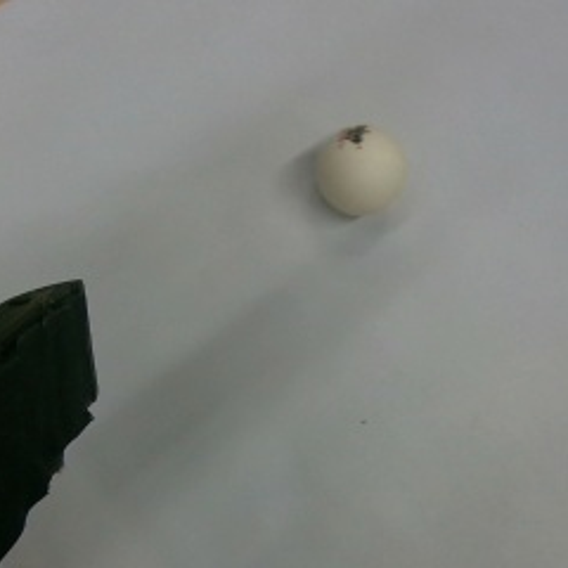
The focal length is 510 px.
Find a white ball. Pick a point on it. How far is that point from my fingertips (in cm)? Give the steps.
Where the fingertips would meet: at (344, 313), depth ≈ 11.2 cm
White ball: at (363, 159), depth ≈ 21.3 cm
Forward = object depth - fingertip depth = 21.3 - 11.2 = 10.1 cm
Right of the fingertips ≈ 1.7 cm
Down from the fingertips ≈ -5.8 cm
Total distance = √(forward² + right² + down²) = √(10.1² + 1.7² + (-5.8)²) = 11.8 cm
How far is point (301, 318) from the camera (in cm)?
22.8
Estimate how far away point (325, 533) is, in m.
0.206
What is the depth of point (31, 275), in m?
0.217
